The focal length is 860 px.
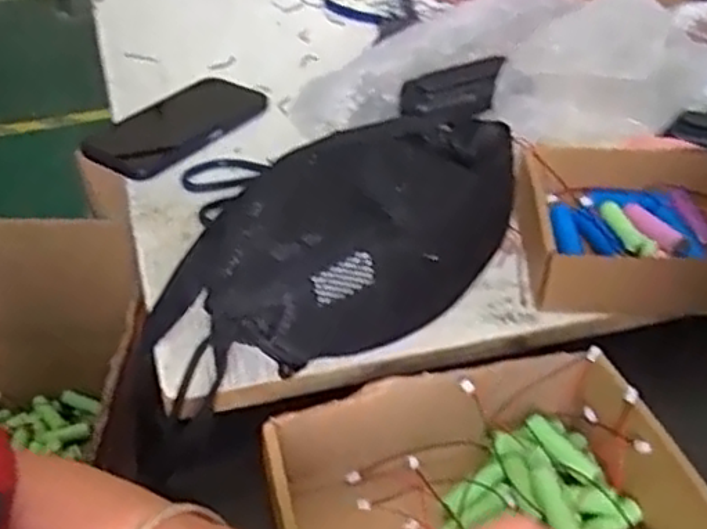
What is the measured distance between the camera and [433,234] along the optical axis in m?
0.54

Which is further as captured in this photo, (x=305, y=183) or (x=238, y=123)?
(x=238, y=123)

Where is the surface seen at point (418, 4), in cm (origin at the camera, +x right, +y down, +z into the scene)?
(7.9, -31.7, 104.4)

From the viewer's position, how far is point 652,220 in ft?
2.09

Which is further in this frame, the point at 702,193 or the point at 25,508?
the point at 702,193

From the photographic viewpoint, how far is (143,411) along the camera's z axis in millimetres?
551

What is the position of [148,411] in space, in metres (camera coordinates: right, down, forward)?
(-0.130, 0.094, 0.548)

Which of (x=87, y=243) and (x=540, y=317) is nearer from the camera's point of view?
(x=540, y=317)

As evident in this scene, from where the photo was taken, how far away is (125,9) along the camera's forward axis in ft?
3.29

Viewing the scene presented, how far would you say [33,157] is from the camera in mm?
2453

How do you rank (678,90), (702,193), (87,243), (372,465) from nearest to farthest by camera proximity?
(372,465), (702,193), (678,90), (87,243)

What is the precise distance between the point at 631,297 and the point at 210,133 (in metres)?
0.39

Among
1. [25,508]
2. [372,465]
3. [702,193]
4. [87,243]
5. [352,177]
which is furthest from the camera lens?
[87,243]

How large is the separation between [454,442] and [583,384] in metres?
0.08

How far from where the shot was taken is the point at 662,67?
2.396ft

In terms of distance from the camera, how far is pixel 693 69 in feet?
2.35

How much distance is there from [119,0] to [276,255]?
2.045 feet

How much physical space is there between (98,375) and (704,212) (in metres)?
0.58

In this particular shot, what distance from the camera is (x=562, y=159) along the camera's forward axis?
26.85 inches

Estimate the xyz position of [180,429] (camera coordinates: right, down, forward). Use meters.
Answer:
(-0.107, 0.103, 0.534)

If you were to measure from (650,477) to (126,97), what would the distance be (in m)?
0.59

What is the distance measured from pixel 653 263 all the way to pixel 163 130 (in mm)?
432

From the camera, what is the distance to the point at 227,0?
1052mm
